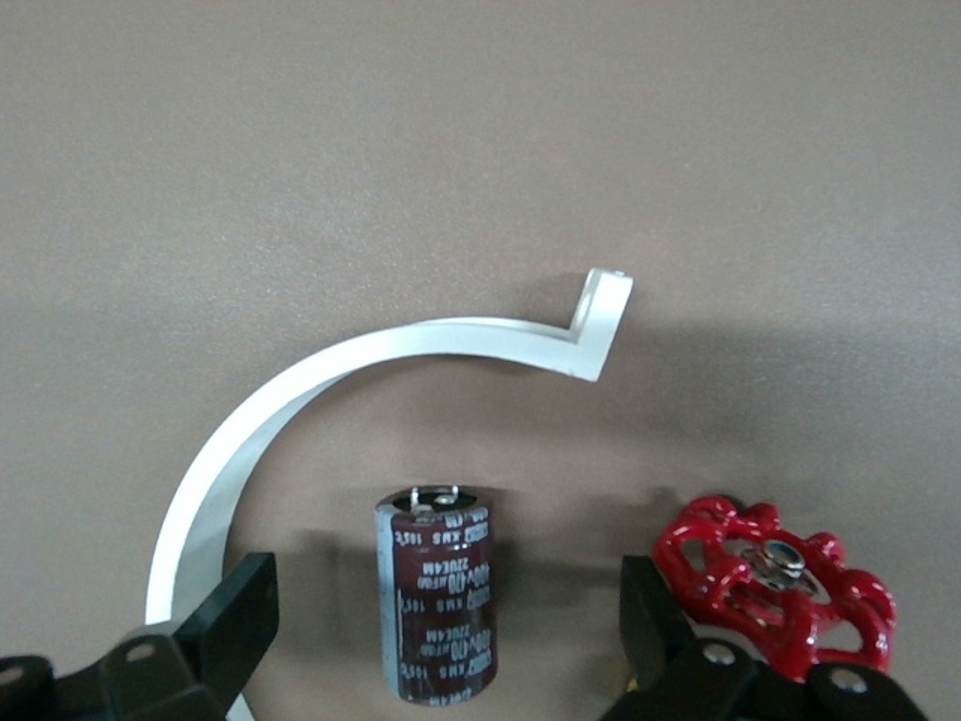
sideways + vertical offset from gripper axis to the capacitor at <436, 541> The alignment correction needed for the capacitor at <436, 541> in the gripper's own frame is 0.1 centimetres to the left and 2.4 centimetres up.
Need to know: does aligning with the red-handled brass valve at <769, 585> require a leftward move of the jaws? True or false? False
The white curved strip at <188, 555> is the target. How far do I shift sideways and vertically to align? Pointing the fingers straight at the white curved strip at <188, 555> calls for a shift of 6.6 centimetres to the left and 1.5 centimetres up.
Where does the red-handled brass valve at <769, 585> lie vertically with respect to the gripper's line of approach, according to the wrist camera? On the wrist cam picture, the red-handled brass valve at <769, 585> is away from where the fingers aim, vertically, by 1.9 centimetres up.
